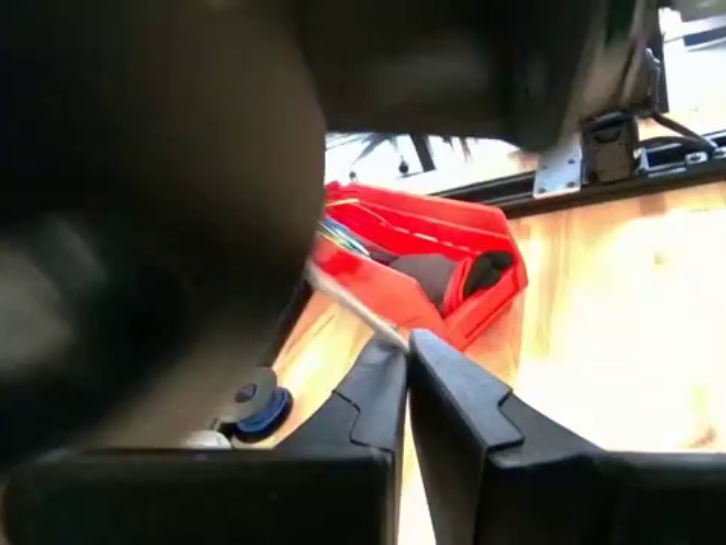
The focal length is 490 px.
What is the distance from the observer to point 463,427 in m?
0.066

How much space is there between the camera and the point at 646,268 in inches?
14.62

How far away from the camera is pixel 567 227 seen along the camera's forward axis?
0.444m

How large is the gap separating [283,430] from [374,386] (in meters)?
0.356

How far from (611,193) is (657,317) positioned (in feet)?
0.499

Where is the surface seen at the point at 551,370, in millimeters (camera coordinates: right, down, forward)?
(131, 68, 342)

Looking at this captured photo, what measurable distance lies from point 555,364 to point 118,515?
1.140 ft

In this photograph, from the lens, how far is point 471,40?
0.084 m

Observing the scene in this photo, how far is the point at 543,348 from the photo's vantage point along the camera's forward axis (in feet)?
1.175

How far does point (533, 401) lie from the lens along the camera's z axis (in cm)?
33.0

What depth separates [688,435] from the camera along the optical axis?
0.898ft

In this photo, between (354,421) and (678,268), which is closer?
(354,421)

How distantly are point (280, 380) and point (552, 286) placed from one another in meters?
0.255

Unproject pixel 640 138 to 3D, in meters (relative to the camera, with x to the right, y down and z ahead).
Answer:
(0.263, -0.127, 0.467)

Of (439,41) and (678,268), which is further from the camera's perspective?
(678,268)

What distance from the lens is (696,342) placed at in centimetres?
31.1

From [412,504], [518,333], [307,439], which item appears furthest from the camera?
[518,333]
